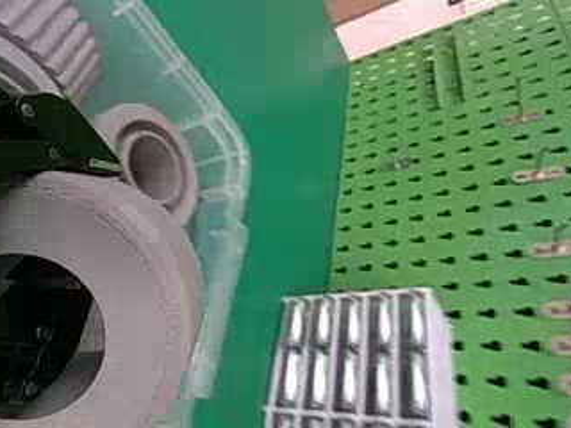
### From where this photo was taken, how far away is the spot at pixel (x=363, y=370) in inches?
19.1

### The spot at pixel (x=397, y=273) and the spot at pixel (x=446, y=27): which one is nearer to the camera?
spot at pixel (x=397, y=273)

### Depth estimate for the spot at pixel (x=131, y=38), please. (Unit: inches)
10.2

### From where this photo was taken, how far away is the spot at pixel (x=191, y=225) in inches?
12.5

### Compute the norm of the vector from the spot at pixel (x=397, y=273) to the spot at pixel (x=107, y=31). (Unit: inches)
23.7

